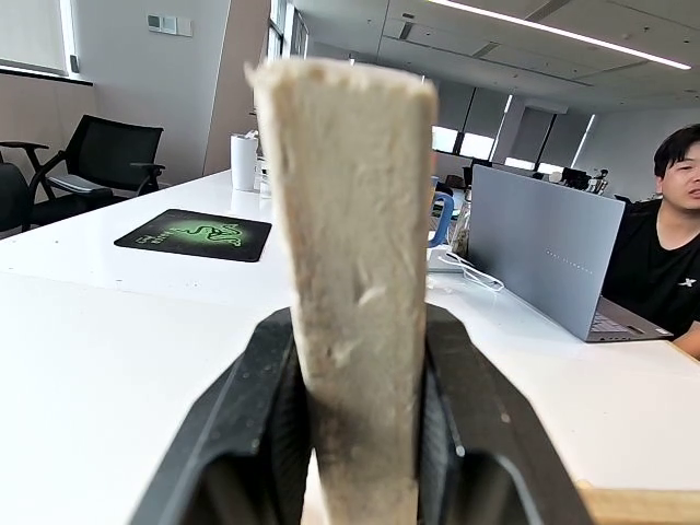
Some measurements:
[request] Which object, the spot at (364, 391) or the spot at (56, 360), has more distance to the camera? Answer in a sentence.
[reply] Of the spot at (364, 391) and the spot at (56, 360), the one with the larger depth is the spot at (56, 360).
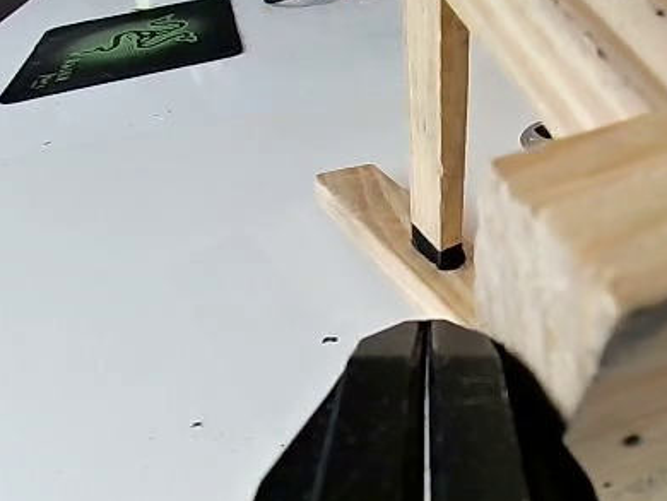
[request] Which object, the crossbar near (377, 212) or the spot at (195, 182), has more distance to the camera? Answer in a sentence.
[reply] Of the crossbar near (377, 212) and the spot at (195, 182), the one with the larger depth is the spot at (195, 182).
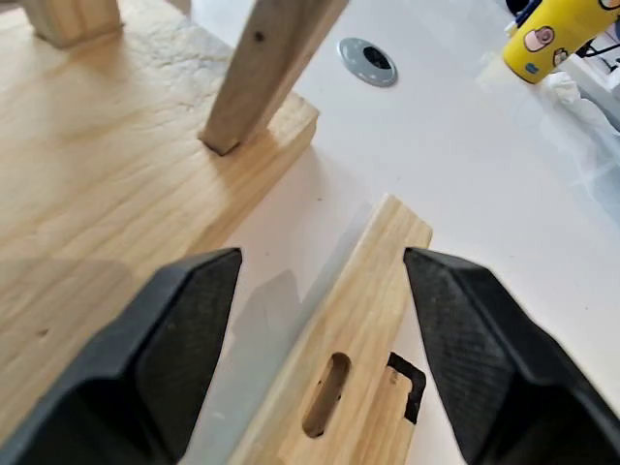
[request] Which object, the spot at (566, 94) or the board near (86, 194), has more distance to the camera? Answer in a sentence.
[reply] Of the spot at (566, 94) and the board near (86, 194), the one with the larger depth is the spot at (566, 94).
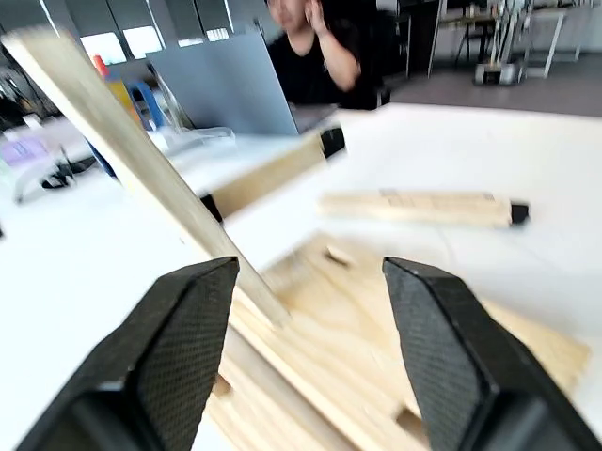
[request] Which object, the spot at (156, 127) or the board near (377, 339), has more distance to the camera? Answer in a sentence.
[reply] Of the spot at (156, 127) and the board near (377, 339), the one with the larger depth is the spot at (156, 127).
